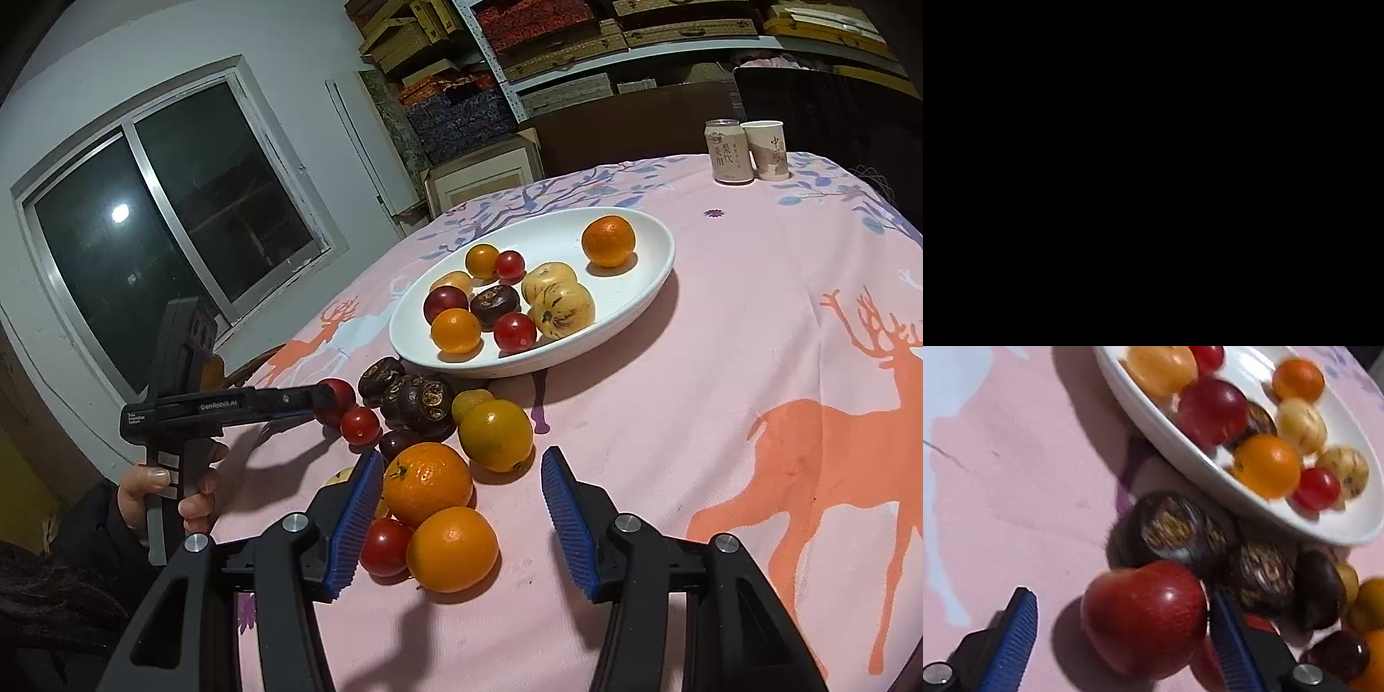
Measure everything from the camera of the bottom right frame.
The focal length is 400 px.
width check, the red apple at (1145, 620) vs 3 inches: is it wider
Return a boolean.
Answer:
false
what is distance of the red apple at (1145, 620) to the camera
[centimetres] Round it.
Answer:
11
